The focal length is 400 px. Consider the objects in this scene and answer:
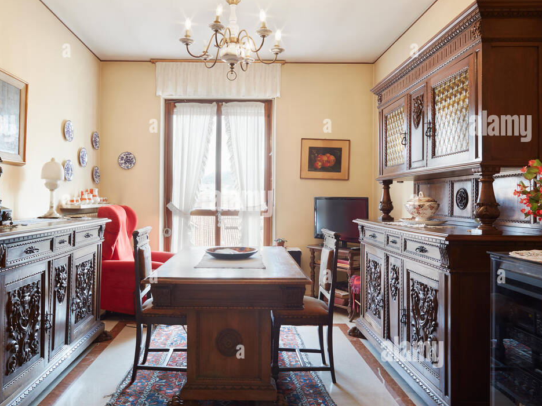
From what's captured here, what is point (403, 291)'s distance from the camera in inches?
116

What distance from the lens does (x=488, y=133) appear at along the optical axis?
7.96ft

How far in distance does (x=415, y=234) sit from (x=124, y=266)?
2.87 m

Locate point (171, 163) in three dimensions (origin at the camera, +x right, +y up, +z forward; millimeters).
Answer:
(-1420, 555, 5676)

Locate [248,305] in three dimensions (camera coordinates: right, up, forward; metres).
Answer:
(-0.13, -0.60, 2.32)

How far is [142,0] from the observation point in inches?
154

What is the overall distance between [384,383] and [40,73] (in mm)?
4087

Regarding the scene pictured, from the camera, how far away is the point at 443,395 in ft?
7.58

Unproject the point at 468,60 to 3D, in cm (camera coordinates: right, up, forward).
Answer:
(119, 86, 261)

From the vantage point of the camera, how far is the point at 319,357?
341 cm

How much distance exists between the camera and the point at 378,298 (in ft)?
11.4

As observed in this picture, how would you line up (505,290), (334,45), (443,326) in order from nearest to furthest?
1. (505,290)
2. (443,326)
3. (334,45)

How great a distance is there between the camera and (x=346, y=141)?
570cm

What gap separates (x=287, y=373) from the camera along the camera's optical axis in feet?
9.98

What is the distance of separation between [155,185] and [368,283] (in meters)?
3.18

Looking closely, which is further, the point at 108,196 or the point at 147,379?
the point at 108,196

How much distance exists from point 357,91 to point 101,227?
3887mm

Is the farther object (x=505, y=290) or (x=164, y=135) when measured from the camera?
(x=164, y=135)

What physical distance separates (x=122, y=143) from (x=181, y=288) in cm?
376

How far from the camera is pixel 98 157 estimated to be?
17.7ft

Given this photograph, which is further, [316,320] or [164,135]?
[164,135]

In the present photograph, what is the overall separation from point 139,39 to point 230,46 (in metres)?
2.69

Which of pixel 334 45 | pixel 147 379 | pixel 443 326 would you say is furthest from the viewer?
pixel 334 45
